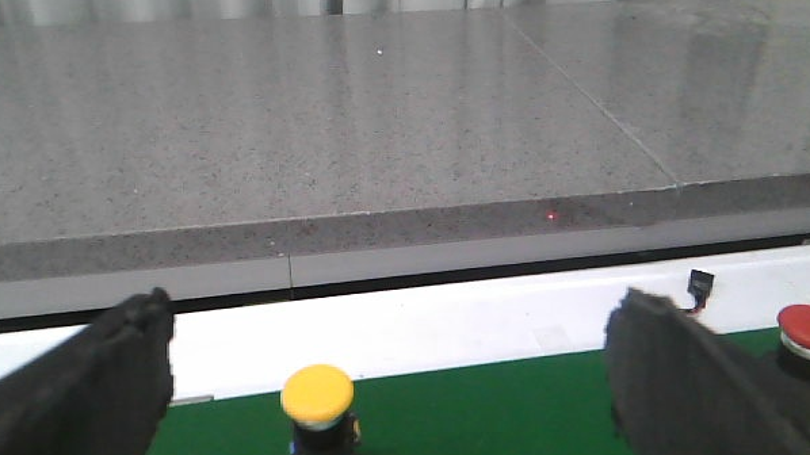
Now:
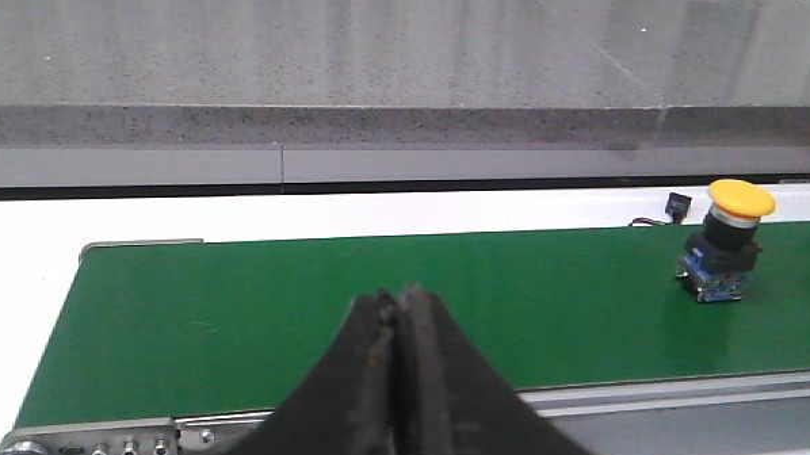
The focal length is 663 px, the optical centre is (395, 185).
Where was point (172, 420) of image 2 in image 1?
out of view
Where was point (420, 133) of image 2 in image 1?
[429, 231]
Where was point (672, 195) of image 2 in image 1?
[694, 273]
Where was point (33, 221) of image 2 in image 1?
hidden
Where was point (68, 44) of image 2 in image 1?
[64, 156]
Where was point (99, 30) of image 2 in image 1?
[95, 134]
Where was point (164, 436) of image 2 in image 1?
out of view
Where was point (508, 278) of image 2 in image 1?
[534, 424]
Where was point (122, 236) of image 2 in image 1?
hidden
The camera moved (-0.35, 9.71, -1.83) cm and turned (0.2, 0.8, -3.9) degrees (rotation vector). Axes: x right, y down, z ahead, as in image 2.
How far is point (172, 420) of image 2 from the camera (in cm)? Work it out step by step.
In image 1: out of view, so can't triangulate
Estimated depth ≈ 33.0 cm
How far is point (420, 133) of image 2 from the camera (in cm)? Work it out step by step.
In image 1: (429, 231)
Lens distortion: small
Without the rotation = (429, 231) rotated by (-0.2, -0.8, 3.9) degrees = (416, 235)
Disparity in y = 235 − 133 = 102 px
Pixels from centre = 235 − 185 = 50 px
Depth = (focal length × move down − pixels from centre × move ahead) ÷ disparity = (663 × 9.71 − 50 × (-1.83)) ÷ 102 = (6437.73 − (-91.5)) ÷ 102 = 6529.23 ÷ 102 = 64.0 cm
